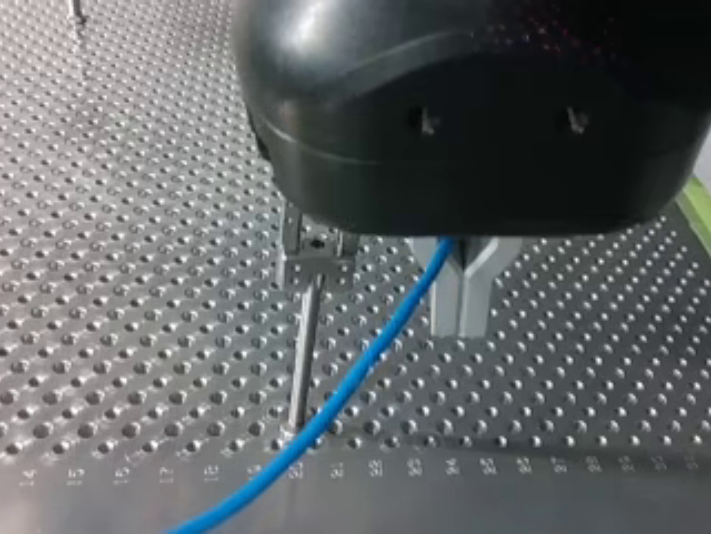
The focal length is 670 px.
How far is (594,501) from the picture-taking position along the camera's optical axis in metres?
0.337

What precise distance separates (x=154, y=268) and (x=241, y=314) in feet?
0.218

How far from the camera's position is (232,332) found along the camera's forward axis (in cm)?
39.7

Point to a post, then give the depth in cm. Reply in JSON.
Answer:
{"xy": [309, 334], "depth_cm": 30.4}

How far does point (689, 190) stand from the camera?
0.598 metres

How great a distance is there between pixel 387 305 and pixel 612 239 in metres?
0.208

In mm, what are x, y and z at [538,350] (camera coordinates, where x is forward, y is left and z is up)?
(416, -115, -52)

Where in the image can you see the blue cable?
(374, 359)

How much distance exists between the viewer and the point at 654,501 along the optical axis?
0.341 meters

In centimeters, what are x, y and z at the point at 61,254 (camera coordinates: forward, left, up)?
(43.0, 17.9, 0.7)

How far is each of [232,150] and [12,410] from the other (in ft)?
0.886

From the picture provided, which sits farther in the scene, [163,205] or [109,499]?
[163,205]

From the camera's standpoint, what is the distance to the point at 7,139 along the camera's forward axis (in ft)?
1.705

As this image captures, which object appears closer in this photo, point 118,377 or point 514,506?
point 514,506

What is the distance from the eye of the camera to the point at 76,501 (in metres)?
0.309

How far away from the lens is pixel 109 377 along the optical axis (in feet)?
1.191

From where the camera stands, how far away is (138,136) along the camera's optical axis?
543mm

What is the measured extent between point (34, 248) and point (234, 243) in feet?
0.389

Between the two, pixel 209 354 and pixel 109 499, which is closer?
pixel 109 499
